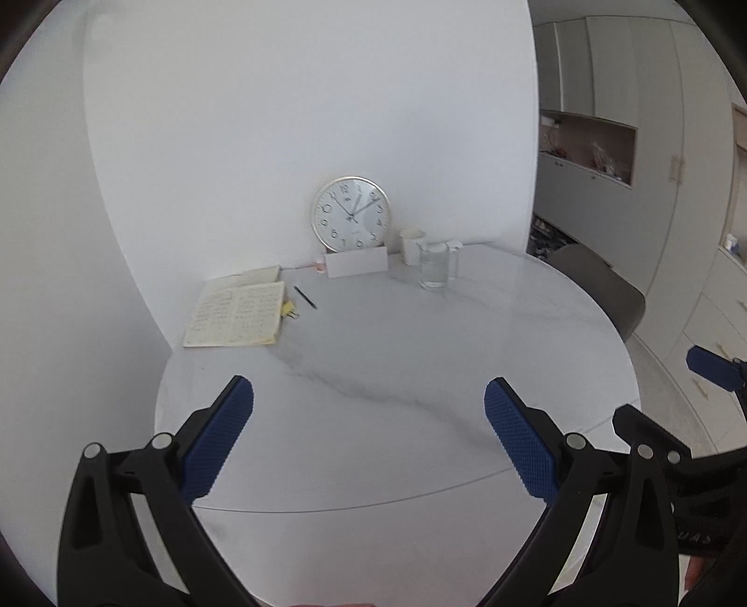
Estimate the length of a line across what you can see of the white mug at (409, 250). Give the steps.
True span ~ 12.5 cm
Endpoints: (406, 264), (414, 228)
Apparent span = sqrt((414 - 406)**2 + (264 - 228)**2) = 37 px
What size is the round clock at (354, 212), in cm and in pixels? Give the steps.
True span ~ 25.2 cm
Endpoints: (311, 219), (389, 207)
Apparent span = sqrt((389 - 311)**2 + (219 - 207)**2) = 79 px
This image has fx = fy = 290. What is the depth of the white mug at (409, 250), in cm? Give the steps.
Distance = focal length * true span / apparent span = 290 * 12.5 / 37 = 98.0 cm
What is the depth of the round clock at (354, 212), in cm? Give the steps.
Distance = focal length * true span / apparent span = 290 * 25.2 / 79 = 92.5 cm
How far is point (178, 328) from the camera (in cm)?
104.8
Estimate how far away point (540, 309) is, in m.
0.700
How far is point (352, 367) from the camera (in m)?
0.609
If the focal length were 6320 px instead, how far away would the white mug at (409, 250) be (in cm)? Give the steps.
Distance = focal length * true span / apparent span = 6320 * 12.5 / 37 = 2135.1 cm
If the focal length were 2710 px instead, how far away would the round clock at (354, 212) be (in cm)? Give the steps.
Distance = focal length * true span / apparent span = 2710 * 25.2 / 79 = 864.5 cm
